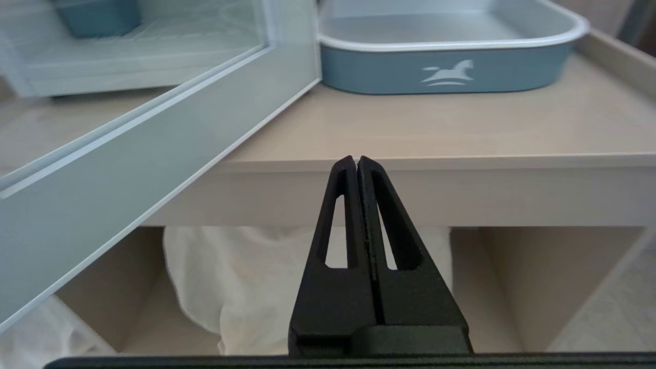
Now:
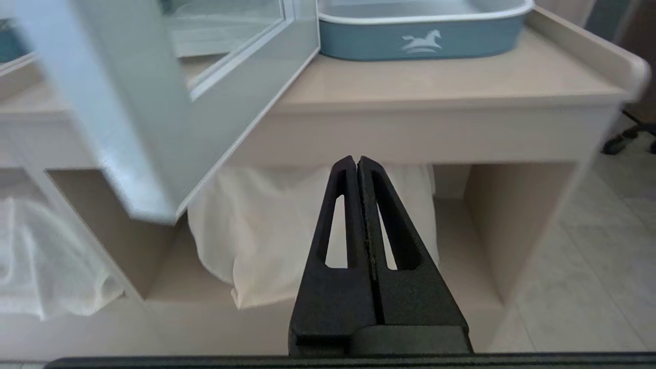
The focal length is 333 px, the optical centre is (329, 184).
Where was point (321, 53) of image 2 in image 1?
[322, 84]
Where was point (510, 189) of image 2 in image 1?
[540, 234]
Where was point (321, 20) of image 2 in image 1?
[322, 45]
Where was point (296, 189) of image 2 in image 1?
[292, 237]
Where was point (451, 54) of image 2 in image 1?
[483, 88]
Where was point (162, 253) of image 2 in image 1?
[141, 295]
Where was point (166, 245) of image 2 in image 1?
[146, 285]
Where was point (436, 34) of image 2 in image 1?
[468, 64]
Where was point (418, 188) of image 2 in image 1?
[434, 235]
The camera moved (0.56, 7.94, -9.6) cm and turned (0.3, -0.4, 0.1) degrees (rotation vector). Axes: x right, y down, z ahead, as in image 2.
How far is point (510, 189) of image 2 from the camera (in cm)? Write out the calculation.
In image 1: (540, 234)
Lens distortion: small
With the camera's turn undone = (540, 234) rotated by (-0.3, 0.4, -0.1) degrees = (544, 236)
Parallax in y = 236 − 189 = 47 px
Pixels from centre = 236 − 184 = 52 px
Depth = (focal length × move down − pixels from centre × move ahead) / parallax = (333 × 7.94 − 52 × (-9.6)) / 47 = (2644.02 − (-499.2)) / 47 = 3143.22 / 47 = 66.9 cm
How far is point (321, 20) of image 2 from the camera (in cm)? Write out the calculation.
In image 1: (322, 45)
Lens distortion: small
With the camera's turn undone = (322, 45) rotated by (-0.3, 0.4, -0.1) degrees = (324, 47)
Parallax in y = 47 − 20 = 27 px
Pixels from centre = 47 − 184 = -137 px
Depth = (focal length × move down − pixels from centre × move ahead) / parallax = (333 × 7.94 − (-137) × (-9.6)) / 27 = (2644.02 − 1315.2) / 27 = 1328.82 / 27 = 49.2 cm
